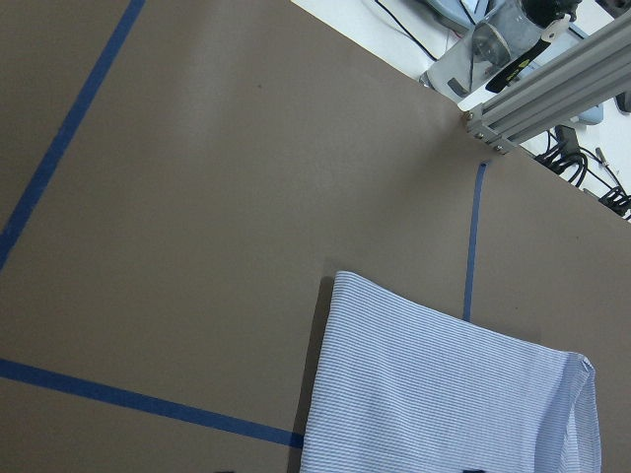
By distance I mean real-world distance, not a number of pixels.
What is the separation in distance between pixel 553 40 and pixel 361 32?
0.847 ft

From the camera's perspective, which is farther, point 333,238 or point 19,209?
point 333,238

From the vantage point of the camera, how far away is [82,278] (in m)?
0.310

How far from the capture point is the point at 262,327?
363mm

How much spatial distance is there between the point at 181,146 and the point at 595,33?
15.36 inches

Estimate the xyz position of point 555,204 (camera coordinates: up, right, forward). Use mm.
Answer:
(46, 317, 606)

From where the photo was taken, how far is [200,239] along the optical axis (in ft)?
1.173

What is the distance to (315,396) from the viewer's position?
36.3cm

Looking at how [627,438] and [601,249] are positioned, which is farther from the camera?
[601,249]

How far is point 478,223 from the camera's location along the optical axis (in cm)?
52.2

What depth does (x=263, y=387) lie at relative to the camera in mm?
350

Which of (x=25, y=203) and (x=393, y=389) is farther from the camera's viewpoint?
(x=393, y=389)

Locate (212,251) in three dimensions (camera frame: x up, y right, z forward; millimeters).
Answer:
(-10, -81, 359)

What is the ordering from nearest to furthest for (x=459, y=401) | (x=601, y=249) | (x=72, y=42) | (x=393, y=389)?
(x=72, y=42) → (x=393, y=389) → (x=459, y=401) → (x=601, y=249)

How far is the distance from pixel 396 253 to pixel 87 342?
0.917ft

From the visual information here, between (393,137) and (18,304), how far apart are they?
0.372 meters

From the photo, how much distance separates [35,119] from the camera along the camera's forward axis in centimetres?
32.2

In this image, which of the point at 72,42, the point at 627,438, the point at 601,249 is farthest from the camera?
the point at 601,249

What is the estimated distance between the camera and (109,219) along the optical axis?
0.328 metres

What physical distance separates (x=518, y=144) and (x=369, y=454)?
39.3 cm

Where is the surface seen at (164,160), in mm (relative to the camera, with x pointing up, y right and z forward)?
(62, -119, 360)

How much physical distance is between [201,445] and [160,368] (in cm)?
6.1

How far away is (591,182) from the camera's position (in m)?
0.843
